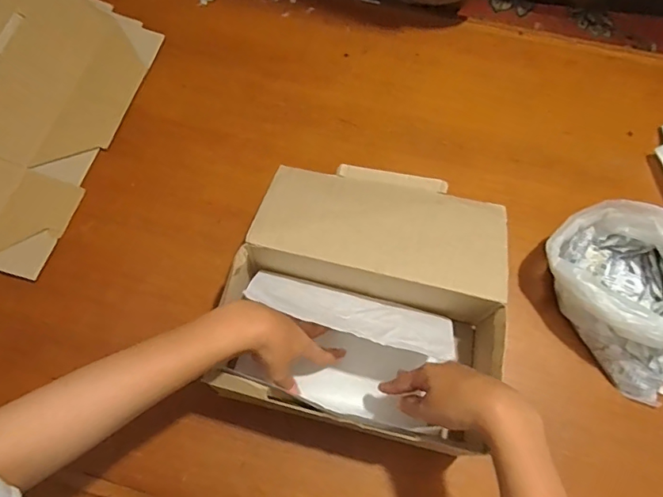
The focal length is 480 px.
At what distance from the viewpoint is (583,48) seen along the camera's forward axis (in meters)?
0.748

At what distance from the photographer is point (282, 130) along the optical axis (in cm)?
67.9

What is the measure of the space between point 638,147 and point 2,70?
2.833ft

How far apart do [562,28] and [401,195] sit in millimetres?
495

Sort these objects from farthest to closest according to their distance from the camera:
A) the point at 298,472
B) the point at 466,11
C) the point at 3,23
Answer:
the point at 466,11 → the point at 3,23 → the point at 298,472

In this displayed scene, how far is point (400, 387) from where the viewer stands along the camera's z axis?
0.455 meters

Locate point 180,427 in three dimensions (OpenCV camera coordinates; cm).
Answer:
(-16.2, 19.2, 51.1)

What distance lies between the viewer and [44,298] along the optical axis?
56.1 centimetres

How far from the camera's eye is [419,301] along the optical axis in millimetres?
540

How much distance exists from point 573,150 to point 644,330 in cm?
28.0

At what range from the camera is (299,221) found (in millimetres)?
513

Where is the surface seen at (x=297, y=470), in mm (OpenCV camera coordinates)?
(-36, 232, 504)

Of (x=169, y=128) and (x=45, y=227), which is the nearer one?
(x=45, y=227)

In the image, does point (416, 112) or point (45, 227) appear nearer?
point (45, 227)

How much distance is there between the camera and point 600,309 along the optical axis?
506 mm

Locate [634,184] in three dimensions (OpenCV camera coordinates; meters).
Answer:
(0.392, -0.083, 0.644)

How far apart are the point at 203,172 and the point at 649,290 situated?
0.556 m

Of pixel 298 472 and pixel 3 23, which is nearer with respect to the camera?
pixel 298 472

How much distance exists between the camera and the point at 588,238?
1.870 feet

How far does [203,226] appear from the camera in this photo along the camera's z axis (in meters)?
0.617

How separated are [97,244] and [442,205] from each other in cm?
42.0

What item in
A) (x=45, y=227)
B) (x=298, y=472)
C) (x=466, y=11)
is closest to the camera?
(x=298, y=472)
